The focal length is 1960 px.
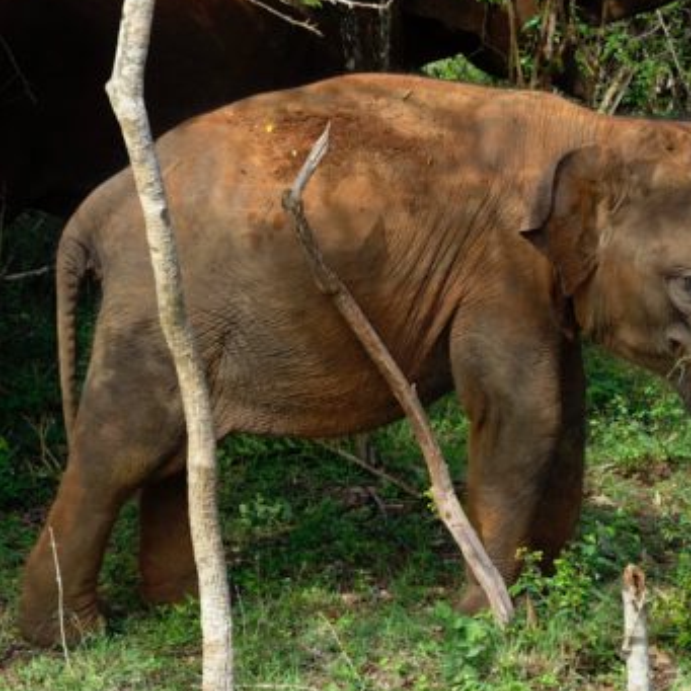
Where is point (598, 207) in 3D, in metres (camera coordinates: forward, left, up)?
(6.80, -0.88, 0.48)

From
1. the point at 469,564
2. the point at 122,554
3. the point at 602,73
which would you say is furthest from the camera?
the point at 602,73

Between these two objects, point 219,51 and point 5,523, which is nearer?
point 5,523

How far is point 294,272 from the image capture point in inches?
268

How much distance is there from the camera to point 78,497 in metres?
6.87

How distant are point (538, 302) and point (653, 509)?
1786mm

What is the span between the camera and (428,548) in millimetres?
7873

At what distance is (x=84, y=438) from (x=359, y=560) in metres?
1.48

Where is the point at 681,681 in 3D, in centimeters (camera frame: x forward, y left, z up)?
(622, -107, -107)

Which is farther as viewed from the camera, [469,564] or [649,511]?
[649,511]

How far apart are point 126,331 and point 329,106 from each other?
3.59 feet

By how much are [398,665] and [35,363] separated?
13.0 feet

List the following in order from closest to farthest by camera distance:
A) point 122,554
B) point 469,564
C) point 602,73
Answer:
1. point 469,564
2. point 122,554
3. point 602,73

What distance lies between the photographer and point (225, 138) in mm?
6925

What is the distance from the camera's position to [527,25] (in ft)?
33.2

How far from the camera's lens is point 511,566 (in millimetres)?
6847

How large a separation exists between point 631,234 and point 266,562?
2.06 meters

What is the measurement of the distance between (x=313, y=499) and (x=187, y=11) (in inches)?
132

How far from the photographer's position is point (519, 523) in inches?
267

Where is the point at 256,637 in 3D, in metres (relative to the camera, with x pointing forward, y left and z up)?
(6.82, 0.31, -1.01)

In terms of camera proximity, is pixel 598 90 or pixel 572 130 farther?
pixel 598 90

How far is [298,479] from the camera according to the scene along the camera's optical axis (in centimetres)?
882

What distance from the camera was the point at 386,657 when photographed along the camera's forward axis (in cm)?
664
